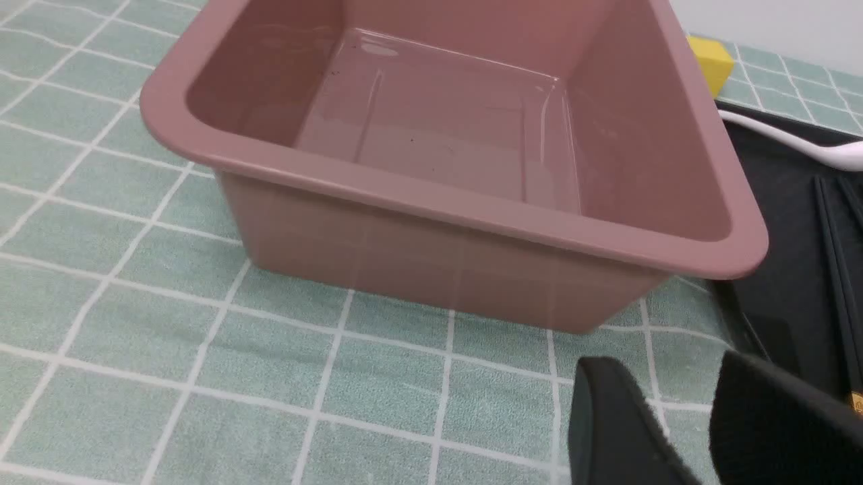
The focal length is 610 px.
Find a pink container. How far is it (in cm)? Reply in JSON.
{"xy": [468, 152], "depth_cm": 39.3}
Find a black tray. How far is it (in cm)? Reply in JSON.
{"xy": [795, 302], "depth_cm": 35.2}
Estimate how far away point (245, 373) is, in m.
0.250
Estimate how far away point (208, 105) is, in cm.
23.6
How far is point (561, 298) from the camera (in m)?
0.268
